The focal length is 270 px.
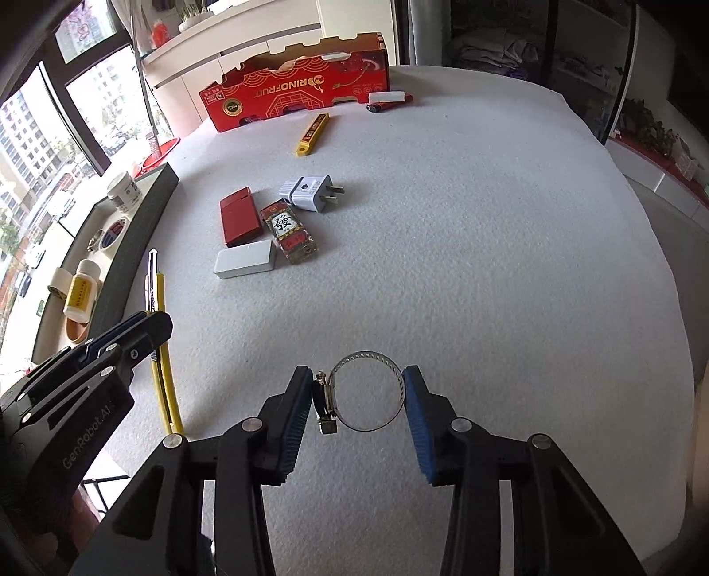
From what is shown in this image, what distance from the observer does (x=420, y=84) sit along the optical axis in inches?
13.67

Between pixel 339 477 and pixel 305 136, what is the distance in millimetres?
329

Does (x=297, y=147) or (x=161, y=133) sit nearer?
(x=297, y=147)

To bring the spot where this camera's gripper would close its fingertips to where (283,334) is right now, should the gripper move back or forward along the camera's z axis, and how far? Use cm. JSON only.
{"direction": "forward", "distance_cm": 4.3}

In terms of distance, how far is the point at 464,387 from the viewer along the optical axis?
5.63 inches

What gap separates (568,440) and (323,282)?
0.196 meters

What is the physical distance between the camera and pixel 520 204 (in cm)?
20.1

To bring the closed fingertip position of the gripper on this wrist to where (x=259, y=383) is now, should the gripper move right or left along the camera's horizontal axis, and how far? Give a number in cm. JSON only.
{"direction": "left", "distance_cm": 6.3}

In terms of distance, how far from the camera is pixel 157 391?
5.29 inches

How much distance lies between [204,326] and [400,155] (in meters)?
0.239

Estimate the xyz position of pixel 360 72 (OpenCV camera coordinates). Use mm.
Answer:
(4, -316, 275)

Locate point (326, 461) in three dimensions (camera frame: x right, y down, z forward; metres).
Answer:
(-0.017, 0.088, 0.132)

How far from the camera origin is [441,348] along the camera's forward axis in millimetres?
155

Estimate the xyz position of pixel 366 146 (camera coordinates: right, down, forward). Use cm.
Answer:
(0.9, -16.8, 25.9)

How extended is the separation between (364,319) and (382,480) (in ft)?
0.319

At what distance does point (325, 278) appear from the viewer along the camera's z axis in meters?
0.188

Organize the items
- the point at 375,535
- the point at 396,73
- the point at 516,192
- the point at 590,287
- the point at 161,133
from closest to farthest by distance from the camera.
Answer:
the point at 375,535 < the point at 590,287 < the point at 516,192 < the point at 396,73 < the point at 161,133

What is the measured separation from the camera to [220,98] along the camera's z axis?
11.55 inches

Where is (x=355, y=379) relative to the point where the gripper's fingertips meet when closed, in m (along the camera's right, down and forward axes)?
(-0.003, 0.008, 0.024)

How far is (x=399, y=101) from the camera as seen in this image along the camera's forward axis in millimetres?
303

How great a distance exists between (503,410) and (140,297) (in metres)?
0.313

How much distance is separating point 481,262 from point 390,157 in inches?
5.74

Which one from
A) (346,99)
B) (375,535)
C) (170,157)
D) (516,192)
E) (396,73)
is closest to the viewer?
(375,535)

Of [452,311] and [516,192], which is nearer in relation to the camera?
[452,311]

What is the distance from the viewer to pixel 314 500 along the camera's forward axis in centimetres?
12.1

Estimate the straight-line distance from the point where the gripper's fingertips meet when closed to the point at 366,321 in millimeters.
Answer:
47

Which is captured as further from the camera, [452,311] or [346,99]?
[346,99]
